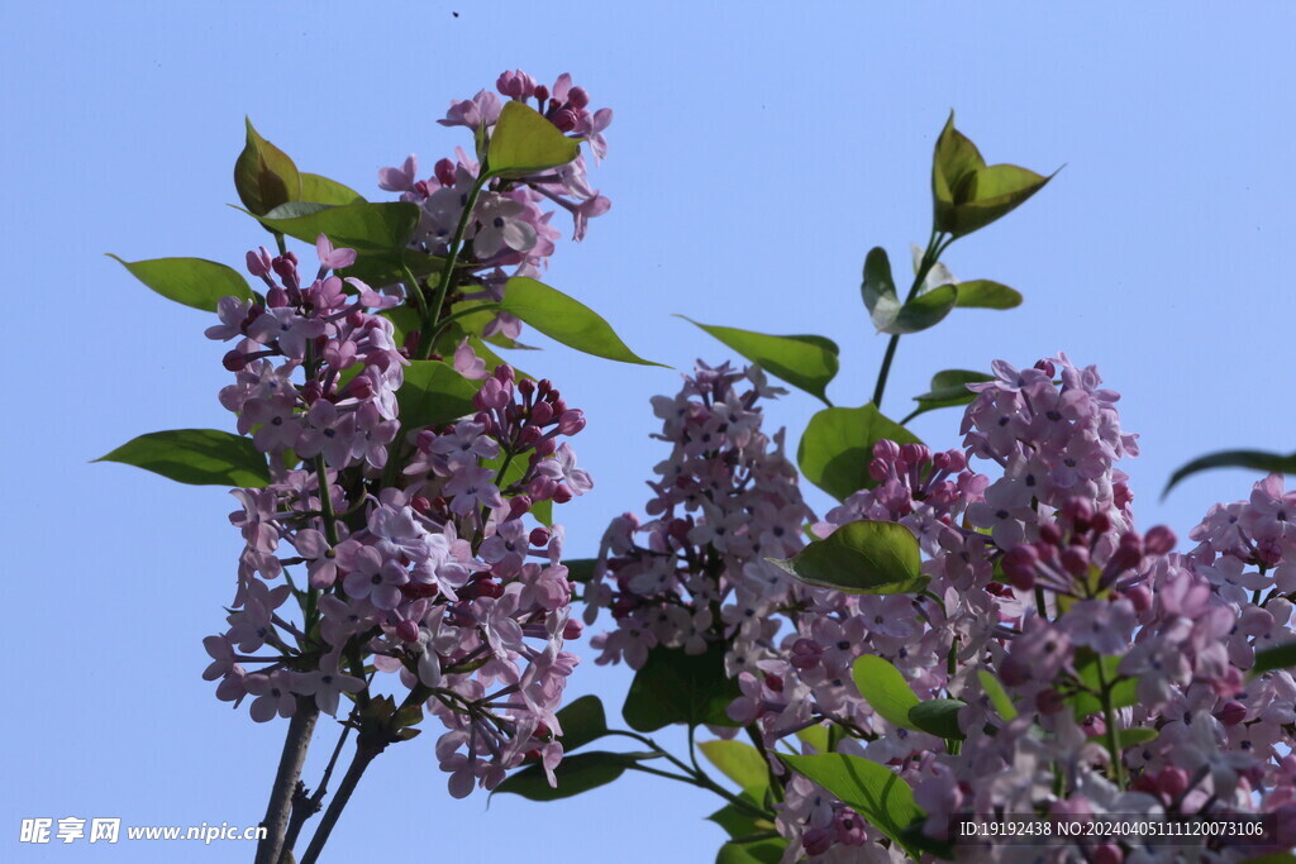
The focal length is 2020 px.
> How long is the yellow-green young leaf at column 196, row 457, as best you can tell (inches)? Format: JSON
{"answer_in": 2}
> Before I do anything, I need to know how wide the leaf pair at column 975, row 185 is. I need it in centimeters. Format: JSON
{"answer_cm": 3}
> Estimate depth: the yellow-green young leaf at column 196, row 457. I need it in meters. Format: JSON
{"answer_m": 0.62}
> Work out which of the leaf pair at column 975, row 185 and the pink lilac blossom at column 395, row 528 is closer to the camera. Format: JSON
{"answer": "pink lilac blossom"}
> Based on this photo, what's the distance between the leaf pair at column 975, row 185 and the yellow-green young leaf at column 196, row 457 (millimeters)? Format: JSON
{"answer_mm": 264}
